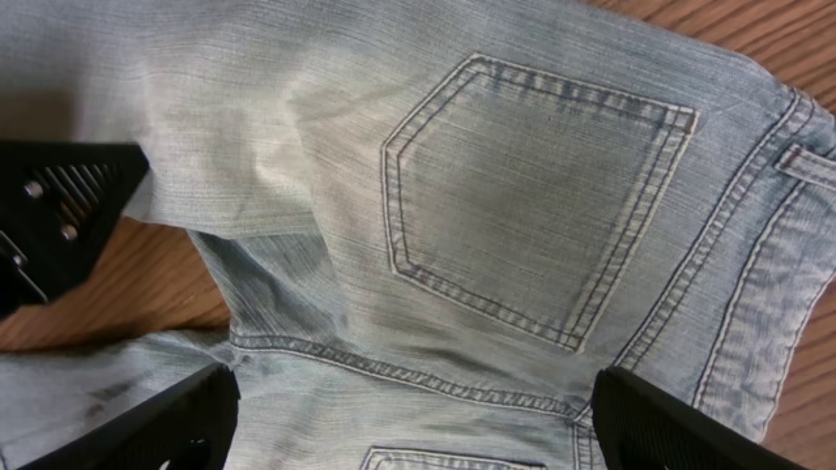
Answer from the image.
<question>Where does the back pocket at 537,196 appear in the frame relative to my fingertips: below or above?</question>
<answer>above</answer>
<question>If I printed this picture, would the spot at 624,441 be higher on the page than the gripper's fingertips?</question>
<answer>no</answer>
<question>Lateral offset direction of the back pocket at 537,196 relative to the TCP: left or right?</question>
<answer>right</answer>
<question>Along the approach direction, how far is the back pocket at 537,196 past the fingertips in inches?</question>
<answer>5.6 inches</answer>
